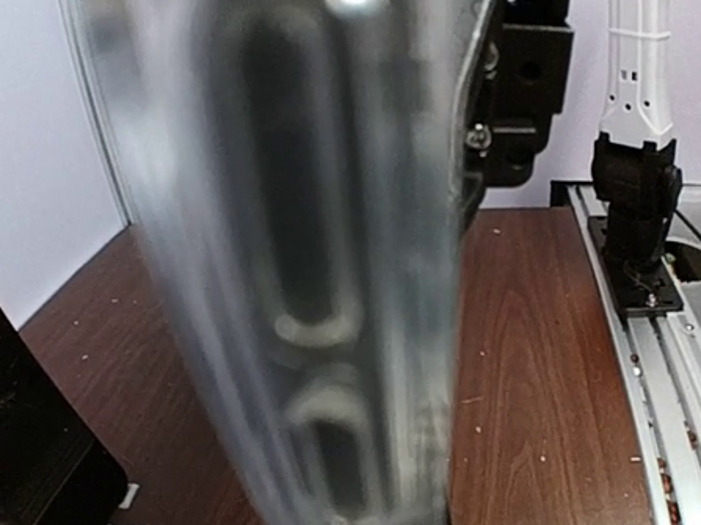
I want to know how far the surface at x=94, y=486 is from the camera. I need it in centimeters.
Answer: 25.2
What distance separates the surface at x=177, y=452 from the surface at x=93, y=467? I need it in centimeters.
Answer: 14.6
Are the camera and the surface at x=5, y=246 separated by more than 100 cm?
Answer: Nope
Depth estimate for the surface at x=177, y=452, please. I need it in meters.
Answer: 0.395
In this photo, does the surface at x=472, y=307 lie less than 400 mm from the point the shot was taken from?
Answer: Nope
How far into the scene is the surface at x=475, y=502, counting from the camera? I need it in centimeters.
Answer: 31.9
